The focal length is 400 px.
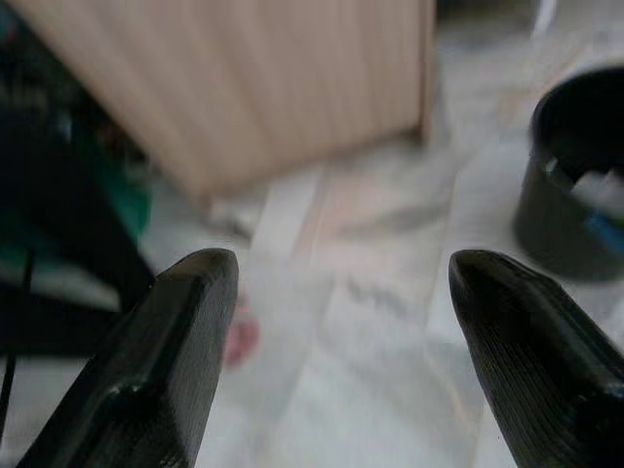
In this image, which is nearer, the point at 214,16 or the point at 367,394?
the point at 214,16

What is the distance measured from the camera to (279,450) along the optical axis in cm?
71.8

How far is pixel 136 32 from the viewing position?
56.7 centimetres

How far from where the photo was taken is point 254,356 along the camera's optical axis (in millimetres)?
807

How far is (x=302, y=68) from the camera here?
678mm

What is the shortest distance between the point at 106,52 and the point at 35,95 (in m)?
0.553

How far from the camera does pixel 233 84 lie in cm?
67.8

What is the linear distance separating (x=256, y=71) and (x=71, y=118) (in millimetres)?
534

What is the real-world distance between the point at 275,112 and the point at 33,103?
2.140 feet

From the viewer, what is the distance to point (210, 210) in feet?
3.238

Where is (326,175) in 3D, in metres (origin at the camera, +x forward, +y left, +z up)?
(0.969, -0.027, 0.141)

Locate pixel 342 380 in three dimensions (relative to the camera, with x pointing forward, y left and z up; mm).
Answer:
(749, -53, -283)

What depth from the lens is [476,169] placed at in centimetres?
89.4

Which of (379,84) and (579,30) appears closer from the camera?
(379,84)

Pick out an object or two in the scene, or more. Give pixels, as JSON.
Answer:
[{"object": "bin", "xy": [561, 214]}]

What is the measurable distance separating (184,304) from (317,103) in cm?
74.4

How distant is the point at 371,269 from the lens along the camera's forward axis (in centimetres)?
84.0

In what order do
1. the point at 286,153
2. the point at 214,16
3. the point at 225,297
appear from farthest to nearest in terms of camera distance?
the point at 286,153 > the point at 214,16 > the point at 225,297
